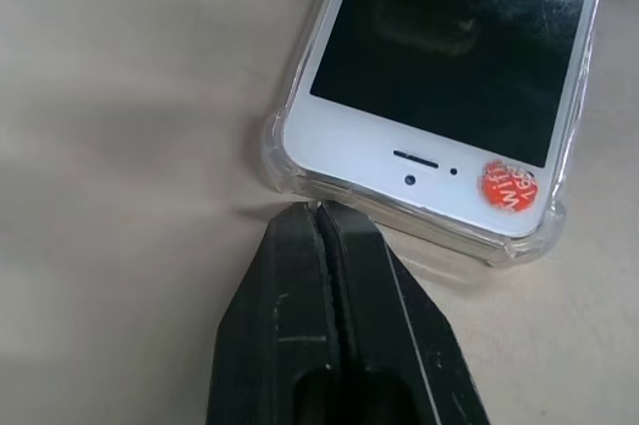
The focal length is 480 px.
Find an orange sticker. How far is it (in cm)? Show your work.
Location: (511, 186)
Opposite edges: (480, 177), (535, 198)
Span in the image = √((535 − 480)² + (198 − 177)²) = 59 px
True span ≈ 1.1 cm
Distance from the camera = focal length × true span / span in the image = 480 × 1.1 / 59 = 8.9 cm
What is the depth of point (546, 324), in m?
0.098
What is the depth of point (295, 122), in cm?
9.8
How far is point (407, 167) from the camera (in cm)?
9.6
